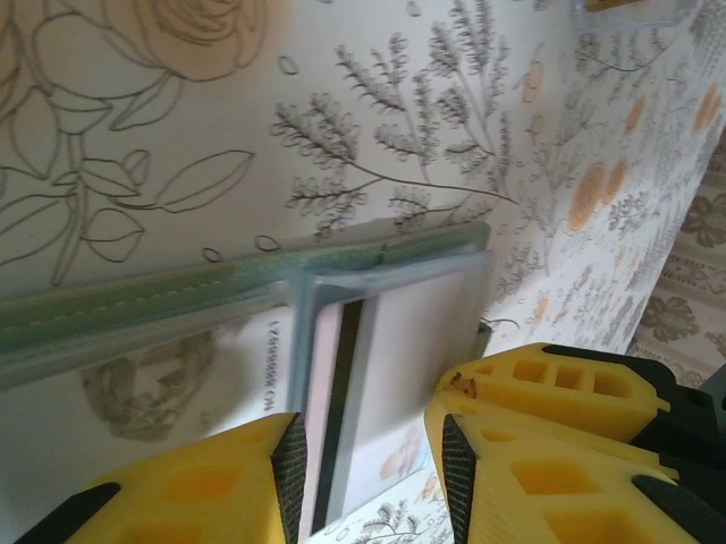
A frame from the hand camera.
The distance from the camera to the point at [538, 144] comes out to 0.173 meters.
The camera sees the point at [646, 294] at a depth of 0.500 meters.
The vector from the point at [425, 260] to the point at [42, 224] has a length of 0.094 meters.
